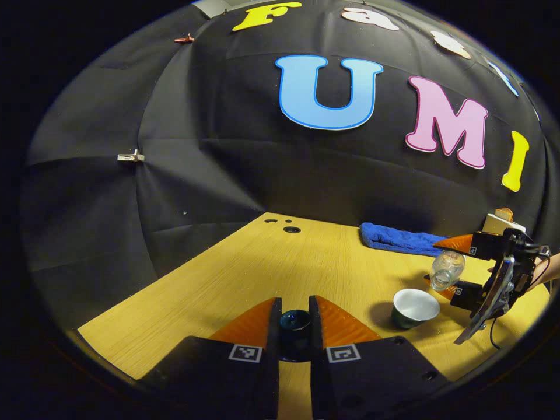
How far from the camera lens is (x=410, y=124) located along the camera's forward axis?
40.7 cm

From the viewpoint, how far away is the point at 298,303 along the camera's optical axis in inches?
10.13

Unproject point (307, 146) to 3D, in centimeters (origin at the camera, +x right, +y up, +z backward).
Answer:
(8.3, 22.6, -55.1)

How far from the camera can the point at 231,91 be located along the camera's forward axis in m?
0.519

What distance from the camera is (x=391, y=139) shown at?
1.483 feet

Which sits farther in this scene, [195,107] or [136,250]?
[195,107]

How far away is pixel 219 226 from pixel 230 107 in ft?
1.694

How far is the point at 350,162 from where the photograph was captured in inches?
20.92

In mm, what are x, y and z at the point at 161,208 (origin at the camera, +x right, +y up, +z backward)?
(-433, 9, -583)

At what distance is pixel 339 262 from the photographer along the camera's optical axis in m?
0.404

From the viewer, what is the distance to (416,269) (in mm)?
353

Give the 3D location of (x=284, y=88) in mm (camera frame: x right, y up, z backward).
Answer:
(8, 432, -473)

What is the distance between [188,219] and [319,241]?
1.630 feet

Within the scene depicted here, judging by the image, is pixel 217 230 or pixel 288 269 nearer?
pixel 288 269

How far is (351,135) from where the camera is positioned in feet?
1.609

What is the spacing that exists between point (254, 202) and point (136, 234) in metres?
0.467

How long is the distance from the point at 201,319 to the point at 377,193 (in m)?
0.596

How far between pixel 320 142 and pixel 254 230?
37.5cm

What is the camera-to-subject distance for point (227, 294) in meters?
0.260

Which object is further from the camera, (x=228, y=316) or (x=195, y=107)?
(x=195, y=107)

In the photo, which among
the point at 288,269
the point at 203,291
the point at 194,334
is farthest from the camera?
the point at 288,269

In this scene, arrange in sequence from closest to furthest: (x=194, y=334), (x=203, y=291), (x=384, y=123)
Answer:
1. (x=194, y=334)
2. (x=203, y=291)
3. (x=384, y=123)

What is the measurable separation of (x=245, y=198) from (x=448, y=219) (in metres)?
0.788
